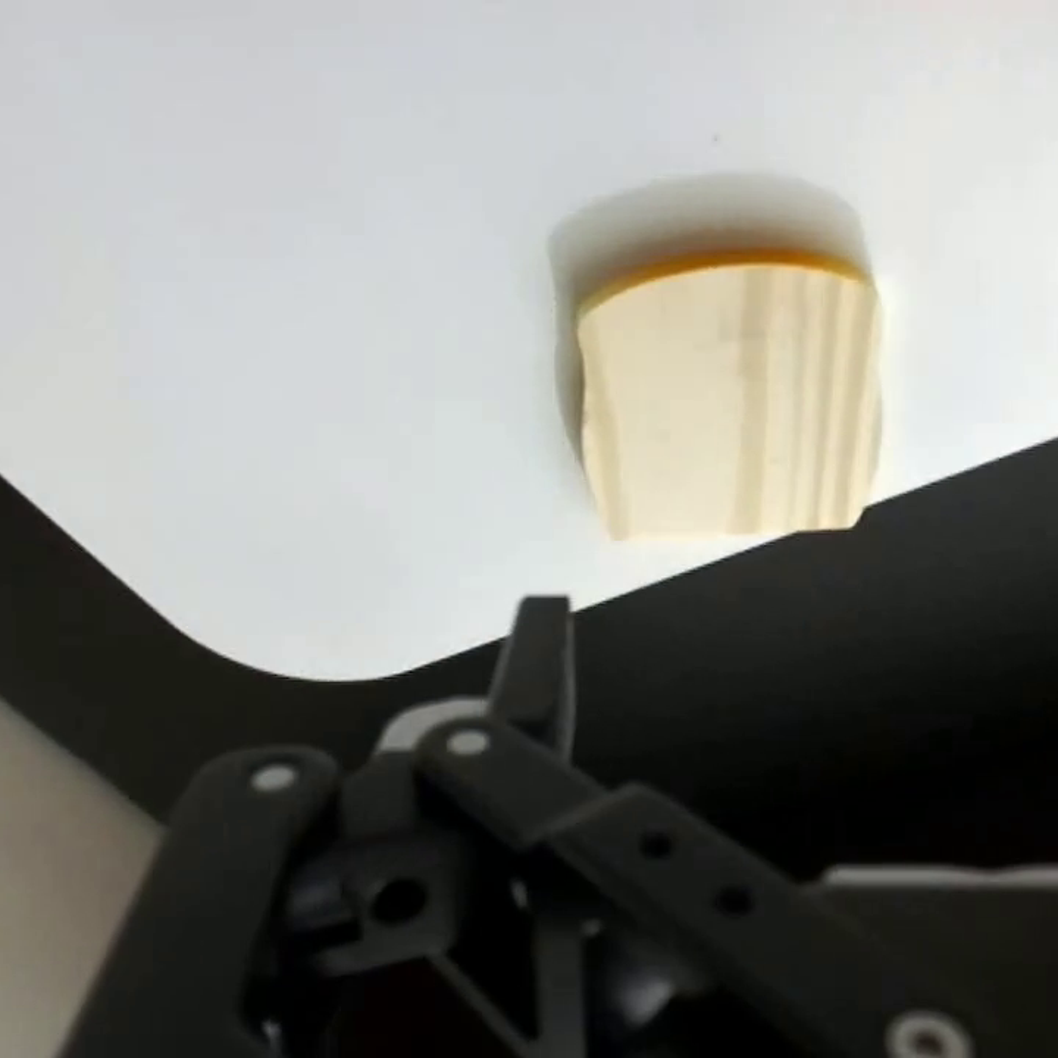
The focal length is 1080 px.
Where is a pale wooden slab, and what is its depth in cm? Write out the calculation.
Position in the image: (728, 347)
Endpoints: (584, 404), (877, 391)
Apparent size = √((877 - 584)² + (404 - 391)²) = 293 px
Real size ≈ 6.3 cm
Depth = focal length · real size / apparent size = 1080 · 6.3 / 293 = 23.2 cm
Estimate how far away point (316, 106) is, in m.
0.188
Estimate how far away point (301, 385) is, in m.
0.226
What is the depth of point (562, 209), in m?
0.203
